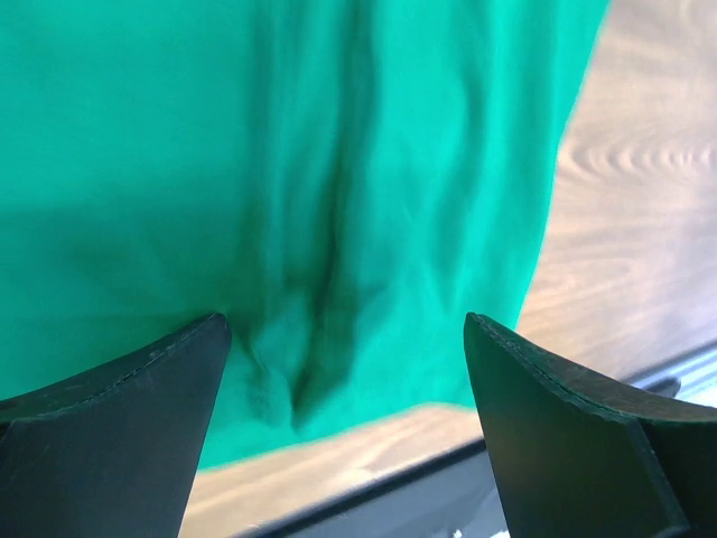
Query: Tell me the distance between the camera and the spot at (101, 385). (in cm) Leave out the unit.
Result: 8.7
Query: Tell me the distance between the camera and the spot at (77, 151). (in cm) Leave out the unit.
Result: 10.9
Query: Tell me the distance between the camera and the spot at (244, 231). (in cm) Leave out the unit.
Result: 14.1
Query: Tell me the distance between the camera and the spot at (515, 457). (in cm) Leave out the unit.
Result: 10.4
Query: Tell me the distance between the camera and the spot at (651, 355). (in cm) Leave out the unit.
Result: 39.0
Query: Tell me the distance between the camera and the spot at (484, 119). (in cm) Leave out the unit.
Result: 16.9
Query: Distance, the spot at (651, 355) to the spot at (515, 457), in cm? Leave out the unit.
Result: 36.4
